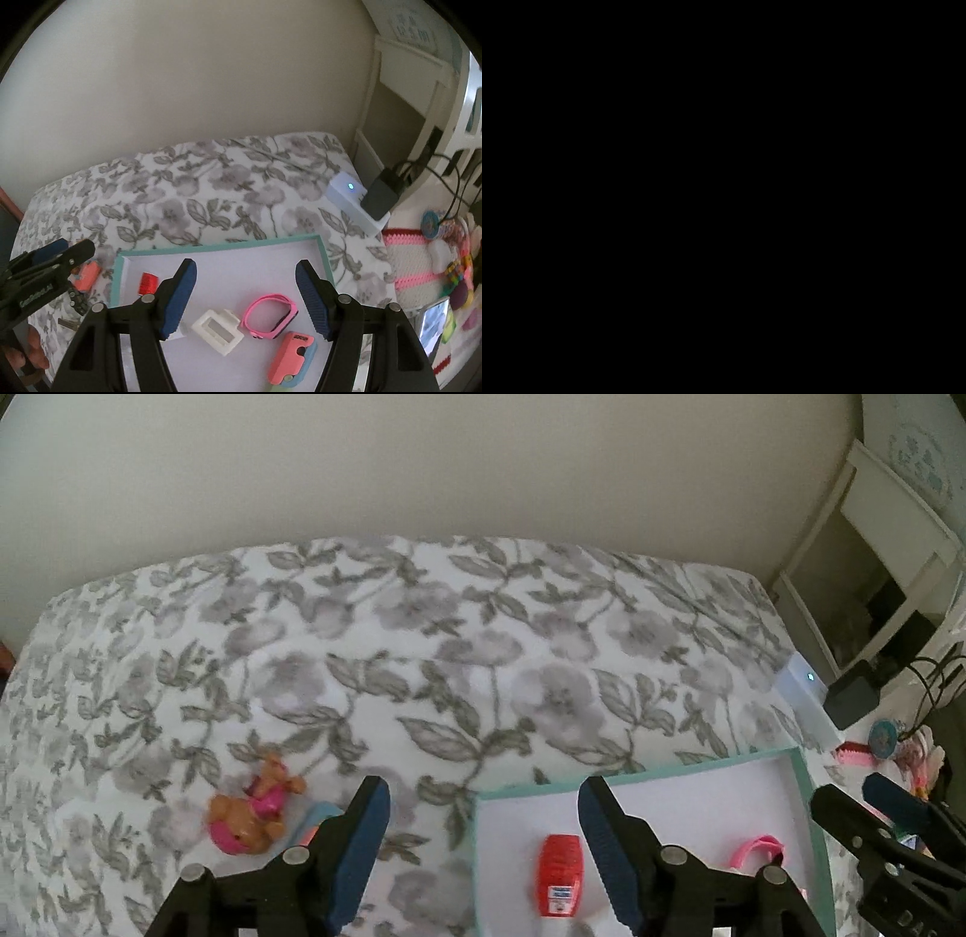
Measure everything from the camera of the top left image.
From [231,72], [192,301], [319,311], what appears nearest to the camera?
[319,311]

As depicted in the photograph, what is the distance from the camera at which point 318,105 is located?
35.9 centimetres

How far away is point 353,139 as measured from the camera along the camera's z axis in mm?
423

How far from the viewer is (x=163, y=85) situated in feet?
1.022

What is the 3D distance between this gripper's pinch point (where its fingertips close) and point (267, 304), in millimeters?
110

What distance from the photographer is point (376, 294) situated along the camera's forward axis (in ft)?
0.634

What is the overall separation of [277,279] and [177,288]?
169 mm

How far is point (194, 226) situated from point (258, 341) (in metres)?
0.190

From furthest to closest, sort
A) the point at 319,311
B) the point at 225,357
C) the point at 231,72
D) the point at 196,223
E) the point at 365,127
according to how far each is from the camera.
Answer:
the point at 365,127
the point at 231,72
the point at 196,223
the point at 225,357
the point at 319,311

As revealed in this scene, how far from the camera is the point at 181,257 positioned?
0.240 meters

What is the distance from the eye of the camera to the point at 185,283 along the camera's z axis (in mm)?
89

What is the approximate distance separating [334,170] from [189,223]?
27.6 centimetres

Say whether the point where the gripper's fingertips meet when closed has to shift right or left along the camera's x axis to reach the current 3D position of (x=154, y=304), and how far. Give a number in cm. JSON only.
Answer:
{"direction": "left", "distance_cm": 4.0}

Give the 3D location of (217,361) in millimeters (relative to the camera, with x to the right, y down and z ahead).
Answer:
(-32, 181, 169)

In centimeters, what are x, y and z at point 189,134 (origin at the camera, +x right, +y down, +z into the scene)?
(-13.5, -19.1, 41.6)

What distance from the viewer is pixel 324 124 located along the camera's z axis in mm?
399

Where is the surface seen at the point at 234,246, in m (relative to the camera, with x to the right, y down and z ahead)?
(-0.012, 0.041, 0.228)

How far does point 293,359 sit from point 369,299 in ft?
0.433

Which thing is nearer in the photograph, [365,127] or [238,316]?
[238,316]

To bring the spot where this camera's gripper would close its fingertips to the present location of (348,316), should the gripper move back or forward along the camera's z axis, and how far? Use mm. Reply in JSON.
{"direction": "back", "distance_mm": 74}

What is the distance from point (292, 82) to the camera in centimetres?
32.2

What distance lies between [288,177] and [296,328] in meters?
0.239

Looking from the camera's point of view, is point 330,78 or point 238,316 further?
point 330,78

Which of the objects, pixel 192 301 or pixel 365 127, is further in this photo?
pixel 365 127

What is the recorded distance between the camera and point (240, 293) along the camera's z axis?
21.7 centimetres

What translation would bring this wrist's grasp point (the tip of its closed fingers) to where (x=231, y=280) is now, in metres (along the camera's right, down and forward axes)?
(-0.018, 0.051, 0.097)

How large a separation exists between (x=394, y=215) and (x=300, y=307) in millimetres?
214
